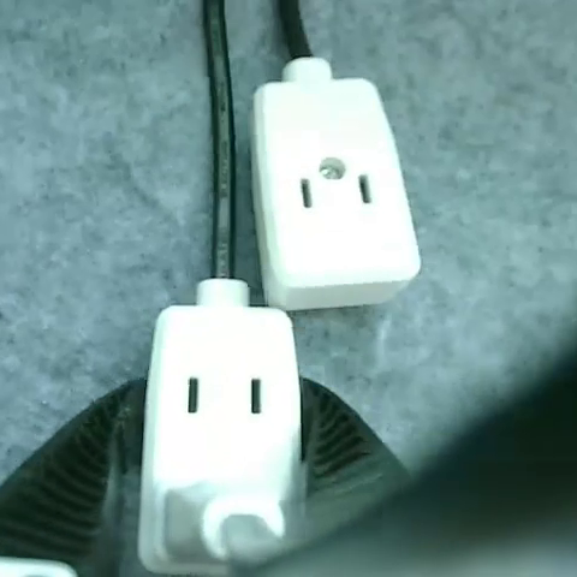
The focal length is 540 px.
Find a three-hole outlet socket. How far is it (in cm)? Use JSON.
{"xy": [334, 212], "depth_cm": 10.0}
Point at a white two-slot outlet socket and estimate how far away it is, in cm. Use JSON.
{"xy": [219, 360], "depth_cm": 9.8}
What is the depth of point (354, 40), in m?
0.13
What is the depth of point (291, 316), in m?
0.12
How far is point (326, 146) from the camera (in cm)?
10.4
